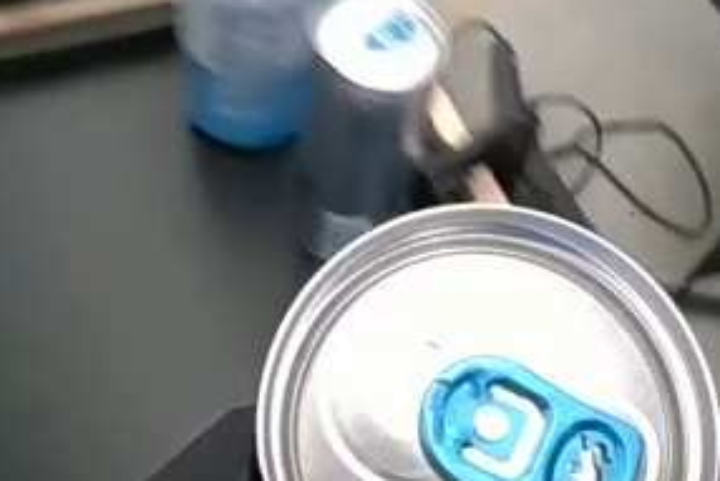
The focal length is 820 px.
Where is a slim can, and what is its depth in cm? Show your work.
Position in the image: (378, 26)
Endpoints: (312, 119), (420, 129)
Size in pixels = sqrt((420 - 312)^2 + (129 - 119)^2) = 108 px
Physical size ≈ 4.3 cm
Distance from the camera = focal length * physical size / size in pixels = 820 * 4.3 / 108 = 32.6 cm
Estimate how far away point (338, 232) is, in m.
0.382
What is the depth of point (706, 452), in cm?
7.9
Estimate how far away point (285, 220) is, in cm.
42.7
